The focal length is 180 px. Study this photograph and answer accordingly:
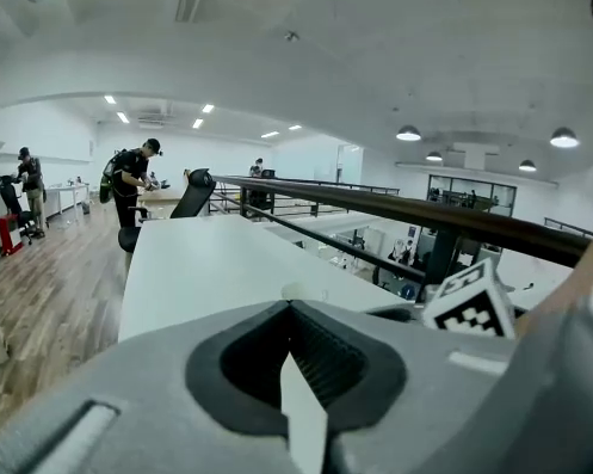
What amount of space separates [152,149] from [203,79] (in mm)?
1069

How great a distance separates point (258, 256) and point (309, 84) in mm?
3049

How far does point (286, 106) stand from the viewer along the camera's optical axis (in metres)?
2.367

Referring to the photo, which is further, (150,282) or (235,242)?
(235,242)

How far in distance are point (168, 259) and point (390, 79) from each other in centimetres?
387.4

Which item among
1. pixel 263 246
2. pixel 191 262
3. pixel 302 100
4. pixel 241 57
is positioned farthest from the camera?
pixel 302 100

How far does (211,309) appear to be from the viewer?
0.342 metres

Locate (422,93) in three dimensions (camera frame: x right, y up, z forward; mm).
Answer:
(2455, 2621, 2395)

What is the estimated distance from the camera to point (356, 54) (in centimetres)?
181.6

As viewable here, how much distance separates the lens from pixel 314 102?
8.322 ft

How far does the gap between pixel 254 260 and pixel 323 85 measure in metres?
3.258

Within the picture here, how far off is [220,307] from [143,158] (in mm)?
2241

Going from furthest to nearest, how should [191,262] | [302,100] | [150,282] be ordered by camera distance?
1. [302,100]
2. [191,262]
3. [150,282]

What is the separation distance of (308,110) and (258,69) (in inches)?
41.94

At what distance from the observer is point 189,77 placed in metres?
1.421

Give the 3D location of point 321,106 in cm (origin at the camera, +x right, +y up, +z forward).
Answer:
(46.5, 226.0, 266.3)

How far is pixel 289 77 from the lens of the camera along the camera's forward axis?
2.083m

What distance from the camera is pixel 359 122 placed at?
3.271 m

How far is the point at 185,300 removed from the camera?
0.349 m

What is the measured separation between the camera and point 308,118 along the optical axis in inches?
105.61

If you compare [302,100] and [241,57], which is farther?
[302,100]

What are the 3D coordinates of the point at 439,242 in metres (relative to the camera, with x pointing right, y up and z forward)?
(0.350, -0.022, 0.382)

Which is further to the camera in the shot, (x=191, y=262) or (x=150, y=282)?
(x=191, y=262)
